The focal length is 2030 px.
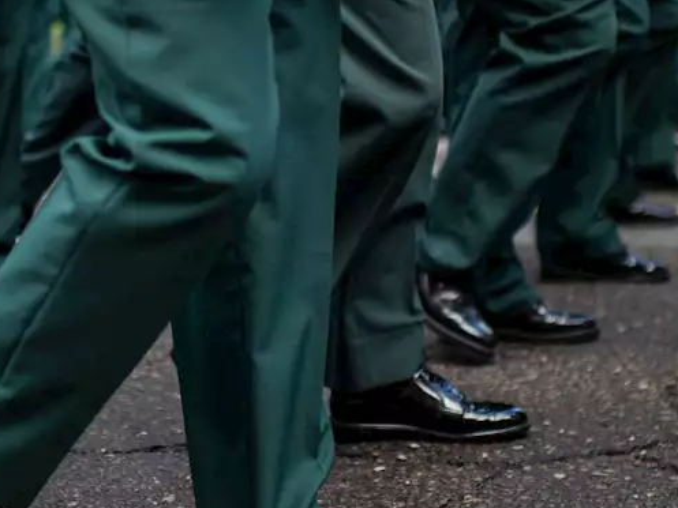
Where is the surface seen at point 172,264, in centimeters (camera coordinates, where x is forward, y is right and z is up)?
(224, -18, -1)

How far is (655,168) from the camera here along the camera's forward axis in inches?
306

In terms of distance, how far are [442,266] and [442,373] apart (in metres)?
0.29

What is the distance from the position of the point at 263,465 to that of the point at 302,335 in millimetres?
162

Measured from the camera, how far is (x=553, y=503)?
3.11m

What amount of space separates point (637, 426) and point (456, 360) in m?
0.74

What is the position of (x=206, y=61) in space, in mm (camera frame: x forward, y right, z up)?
(2176, -142, 207)

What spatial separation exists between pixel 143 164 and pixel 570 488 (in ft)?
4.16

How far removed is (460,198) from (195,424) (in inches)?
82.5

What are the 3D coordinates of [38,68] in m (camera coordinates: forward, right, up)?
(4.99, -0.74, 0.46)

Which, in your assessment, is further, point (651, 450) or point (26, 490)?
point (651, 450)

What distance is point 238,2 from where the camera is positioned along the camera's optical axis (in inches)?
87.0

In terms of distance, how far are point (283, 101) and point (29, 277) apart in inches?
15.9

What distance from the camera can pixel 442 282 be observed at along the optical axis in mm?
4406

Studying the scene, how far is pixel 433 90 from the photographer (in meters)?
3.06

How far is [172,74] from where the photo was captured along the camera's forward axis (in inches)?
85.2

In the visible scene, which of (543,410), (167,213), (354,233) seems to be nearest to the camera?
(167,213)

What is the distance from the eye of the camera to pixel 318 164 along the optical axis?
8.14 feet

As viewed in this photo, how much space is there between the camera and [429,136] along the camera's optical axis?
10.2ft

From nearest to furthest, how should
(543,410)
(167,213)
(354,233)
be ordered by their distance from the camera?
(167,213), (354,233), (543,410)

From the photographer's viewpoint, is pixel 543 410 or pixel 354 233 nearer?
pixel 354 233

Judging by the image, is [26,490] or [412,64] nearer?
[26,490]

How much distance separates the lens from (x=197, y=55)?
85.6 inches
